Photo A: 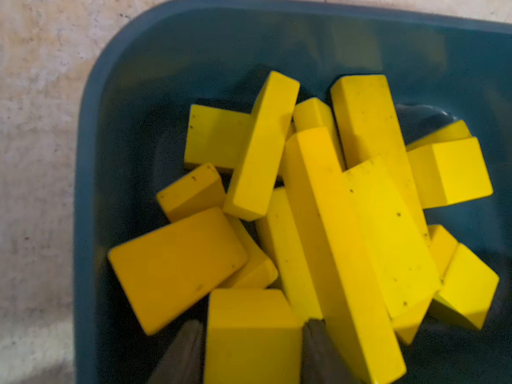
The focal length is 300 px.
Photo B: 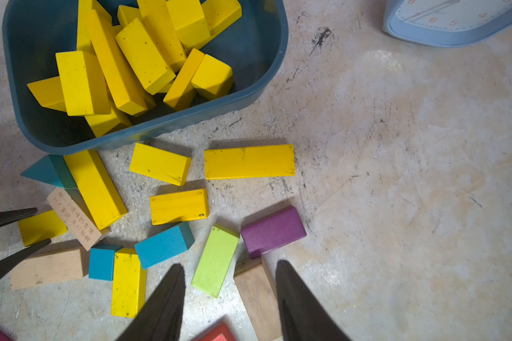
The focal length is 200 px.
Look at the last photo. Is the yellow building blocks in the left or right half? left
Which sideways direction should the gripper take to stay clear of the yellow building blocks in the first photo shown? left
